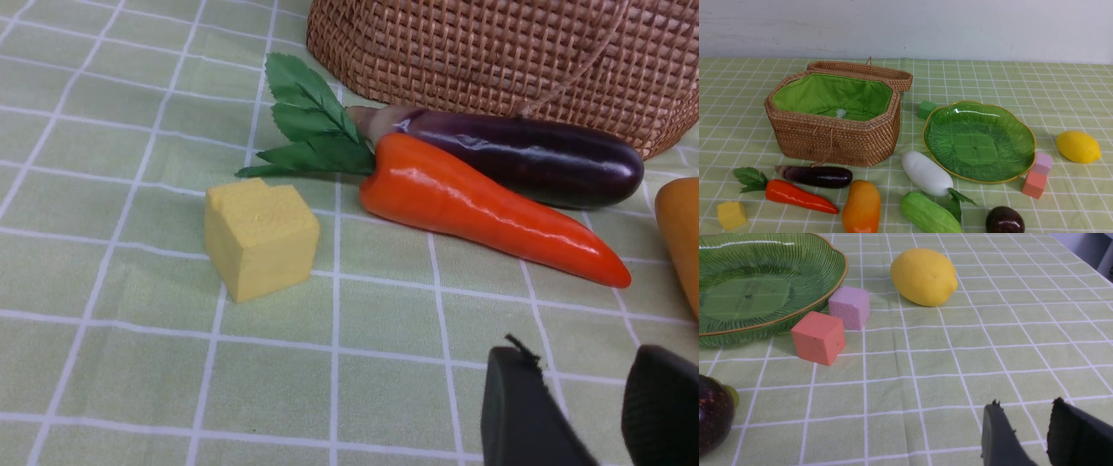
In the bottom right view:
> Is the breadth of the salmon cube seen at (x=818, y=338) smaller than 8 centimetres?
Yep.
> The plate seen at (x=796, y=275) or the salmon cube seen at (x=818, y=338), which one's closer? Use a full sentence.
Looking at the salmon cube seen at (x=818, y=338) and the plate seen at (x=796, y=275), what sits nearer the lens is the salmon cube.
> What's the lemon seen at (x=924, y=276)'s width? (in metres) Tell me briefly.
The lemon seen at (x=924, y=276) measures 0.083 metres across.
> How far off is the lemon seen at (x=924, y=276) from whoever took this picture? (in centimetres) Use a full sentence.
The distance between the lens and the lemon seen at (x=924, y=276) is 34.6 centimetres.
